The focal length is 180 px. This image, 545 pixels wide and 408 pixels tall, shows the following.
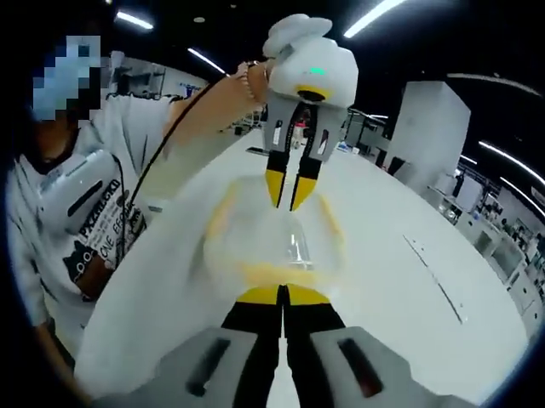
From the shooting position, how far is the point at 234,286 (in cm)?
19.4

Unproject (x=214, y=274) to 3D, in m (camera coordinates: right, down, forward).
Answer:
(-0.085, 0.083, 0.202)

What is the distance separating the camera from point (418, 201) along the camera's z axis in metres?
0.82

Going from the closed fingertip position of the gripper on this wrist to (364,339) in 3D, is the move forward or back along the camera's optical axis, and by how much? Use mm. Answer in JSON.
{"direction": "back", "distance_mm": 80}

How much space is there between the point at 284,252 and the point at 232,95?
264mm

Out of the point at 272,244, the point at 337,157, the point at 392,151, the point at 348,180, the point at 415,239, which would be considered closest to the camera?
the point at 272,244

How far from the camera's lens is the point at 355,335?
5.1 centimetres

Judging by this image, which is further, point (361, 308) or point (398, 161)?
point (398, 161)

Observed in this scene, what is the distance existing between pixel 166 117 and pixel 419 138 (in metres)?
3.32

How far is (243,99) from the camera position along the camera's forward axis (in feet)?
0.81

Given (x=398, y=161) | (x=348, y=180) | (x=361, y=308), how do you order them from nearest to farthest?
1. (x=361, y=308)
2. (x=348, y=180)
3. (x=398, y=161)

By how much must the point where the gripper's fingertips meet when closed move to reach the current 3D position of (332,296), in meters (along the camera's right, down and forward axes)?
(0.055, 0.062, 0.082)

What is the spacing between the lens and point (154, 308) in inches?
5.19

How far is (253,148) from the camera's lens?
0.82m

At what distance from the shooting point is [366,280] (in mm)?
244

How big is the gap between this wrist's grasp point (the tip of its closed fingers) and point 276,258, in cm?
12.7

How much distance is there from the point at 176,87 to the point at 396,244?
232.58 inches

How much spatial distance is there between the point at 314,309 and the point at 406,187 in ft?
4.28

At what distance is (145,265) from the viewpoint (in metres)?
0.17

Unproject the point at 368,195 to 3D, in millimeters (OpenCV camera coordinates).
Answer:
(321, -43, 616)

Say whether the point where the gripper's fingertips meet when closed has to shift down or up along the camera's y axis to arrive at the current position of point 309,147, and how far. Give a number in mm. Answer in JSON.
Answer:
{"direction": "up", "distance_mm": 119}

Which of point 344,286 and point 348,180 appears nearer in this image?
point 344,286

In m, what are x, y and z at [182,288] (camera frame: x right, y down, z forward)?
(-0.115, 0.094, 0.169)

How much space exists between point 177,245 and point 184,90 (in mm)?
5975

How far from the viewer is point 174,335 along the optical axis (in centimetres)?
11.7

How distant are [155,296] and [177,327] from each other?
0.154 feet

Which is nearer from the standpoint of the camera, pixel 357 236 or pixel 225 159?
pixel 357 236
